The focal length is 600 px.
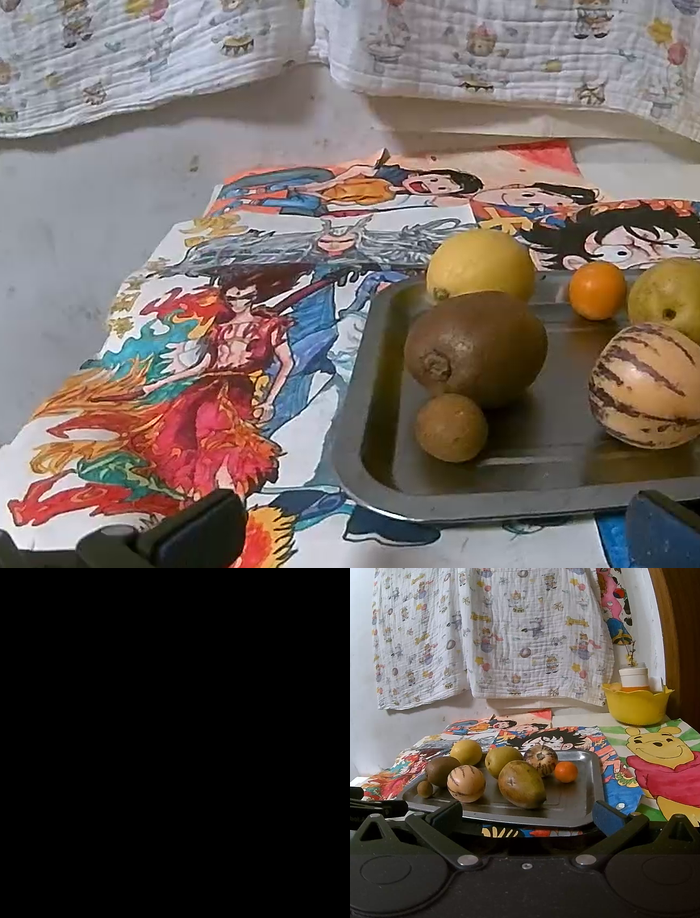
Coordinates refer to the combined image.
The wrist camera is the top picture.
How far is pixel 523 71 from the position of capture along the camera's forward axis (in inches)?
22.45

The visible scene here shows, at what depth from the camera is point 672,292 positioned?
0.247 m

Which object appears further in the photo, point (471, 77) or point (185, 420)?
point (471, 77)

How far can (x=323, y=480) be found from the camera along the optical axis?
231mm

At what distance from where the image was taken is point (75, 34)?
1.915 feet

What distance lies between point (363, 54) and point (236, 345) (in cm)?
32.5

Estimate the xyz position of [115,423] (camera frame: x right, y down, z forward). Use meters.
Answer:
(-0.118, 0.066, 0.275)

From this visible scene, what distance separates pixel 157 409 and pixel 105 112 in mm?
455

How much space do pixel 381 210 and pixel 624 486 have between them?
370 mm

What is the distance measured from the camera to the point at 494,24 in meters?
0.551

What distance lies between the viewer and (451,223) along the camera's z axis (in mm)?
475

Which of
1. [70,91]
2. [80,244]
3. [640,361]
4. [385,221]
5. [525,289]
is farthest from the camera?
[80,244]

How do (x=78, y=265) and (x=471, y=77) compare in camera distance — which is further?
(x=78, y=265)

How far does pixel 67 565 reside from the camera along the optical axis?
0.255 ft

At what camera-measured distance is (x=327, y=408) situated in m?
0.280

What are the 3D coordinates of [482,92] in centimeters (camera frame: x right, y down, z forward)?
(12.9, -19.6, 57.5)

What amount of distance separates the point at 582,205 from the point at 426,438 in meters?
0.360
